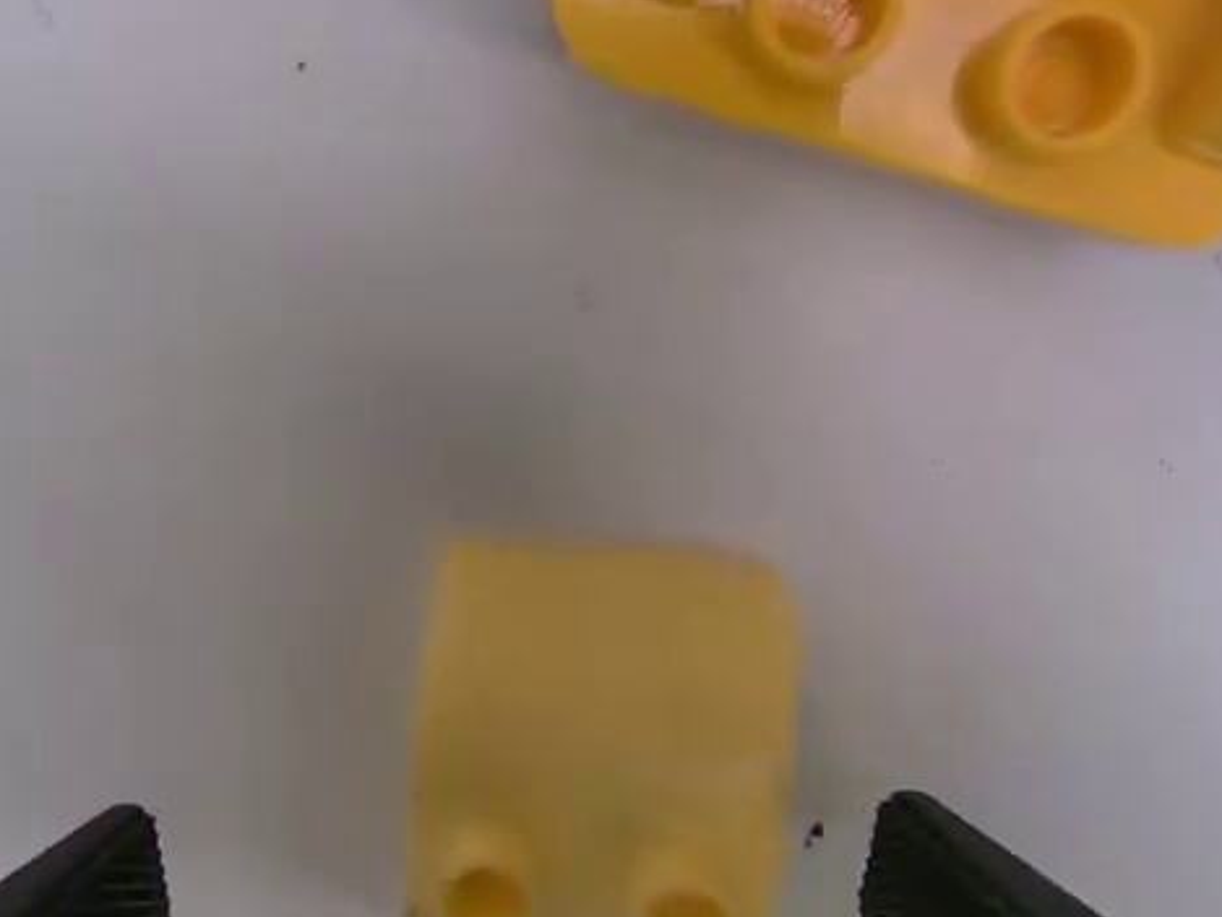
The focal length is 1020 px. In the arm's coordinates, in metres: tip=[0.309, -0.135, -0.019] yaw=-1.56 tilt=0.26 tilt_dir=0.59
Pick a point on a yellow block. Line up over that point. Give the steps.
Yellow block: pixel (597, 769)
Going straight down, the gripper lands at: (517, 858)
Error right in the image ≈ 0.008 m
Error up in the image ≈ 0.013 m
Image right, in the arm's axes = (cos(yaw), sin(yaw)) = (cos(-1.56), sin(-1.56)) = (0.011, -1.000)
Image up, in the arm's axes = (-sin(yaw), cos(yaw)) = (1.000, 0.011)
Move = error right × image right + error up × image up = 0.008 × (0.011, -1.000) + 0.013 × (1.000, 0.011) = (0.013, -0.008) m
Goal = tip + move = (0.309, -0.135) + (0.013, -0.008) = (0.322, -0.143) m
Distance to move = √(0.013² + (-0.008)²) = 0.015 m
Lined up before moving (within 0.02 m)? 0.015 < 0.02, so yes
